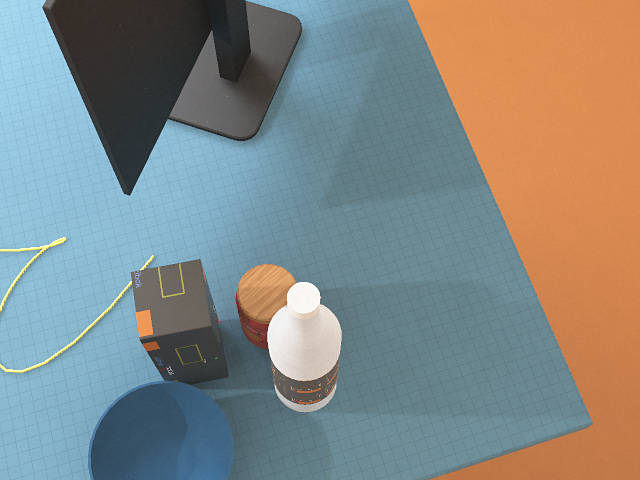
The distance from the camera to the jar near 261,300 minus the distance to the bottle near 304,350 comes out to 0.13m.
The camera sees the monitor near 156,60 at a depth of 0.98m.
The camera sees pixel 559,280 at a depth of 1.89m.
Pixel 197,279 appears at a camera distance of 0.90m.
Measured in 3D, the distance from the jar near 261,300 to the bottle near 304,350 is 0.15m.
Seen from the camera, pixel 160,390 lies at a depth of 1.02m.
